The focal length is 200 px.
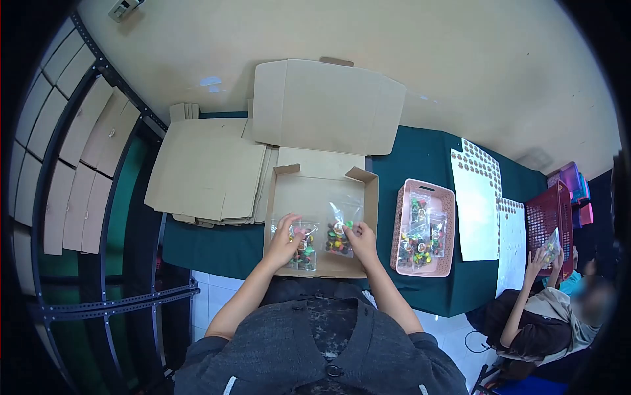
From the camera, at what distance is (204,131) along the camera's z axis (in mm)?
648

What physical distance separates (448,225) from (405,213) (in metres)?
0.185

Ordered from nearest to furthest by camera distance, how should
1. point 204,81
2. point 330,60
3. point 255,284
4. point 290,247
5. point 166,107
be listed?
point 255,284 → point 290,247 → point 330,60 → point 204,81 → point 166,107

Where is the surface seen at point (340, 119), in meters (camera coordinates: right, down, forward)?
(0.070, -0.261, 0.610)

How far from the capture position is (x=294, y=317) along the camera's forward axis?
0.879 feet

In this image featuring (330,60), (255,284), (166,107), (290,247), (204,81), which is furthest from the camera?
(166,107)

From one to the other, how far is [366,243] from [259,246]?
34.4cm

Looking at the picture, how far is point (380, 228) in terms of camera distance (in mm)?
688

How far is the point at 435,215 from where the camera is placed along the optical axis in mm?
672

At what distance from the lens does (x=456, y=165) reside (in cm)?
72.1

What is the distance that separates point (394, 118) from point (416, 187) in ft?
0.853

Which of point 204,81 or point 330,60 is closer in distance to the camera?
point 330,60

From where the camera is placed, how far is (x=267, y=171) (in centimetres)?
66.1

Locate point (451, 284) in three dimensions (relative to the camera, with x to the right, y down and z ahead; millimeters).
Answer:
(494, 313, 586)

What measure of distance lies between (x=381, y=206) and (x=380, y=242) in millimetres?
129

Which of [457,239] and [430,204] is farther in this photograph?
[430,204]

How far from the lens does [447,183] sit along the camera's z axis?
27.68 inches

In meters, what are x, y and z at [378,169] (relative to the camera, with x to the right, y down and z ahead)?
(0.225, -0.118, 0.733)

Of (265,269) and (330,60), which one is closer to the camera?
(265,269)

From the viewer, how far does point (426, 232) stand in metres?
0.643

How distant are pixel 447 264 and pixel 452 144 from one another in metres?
0.538

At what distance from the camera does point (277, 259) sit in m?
0.415

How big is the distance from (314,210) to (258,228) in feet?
0.641
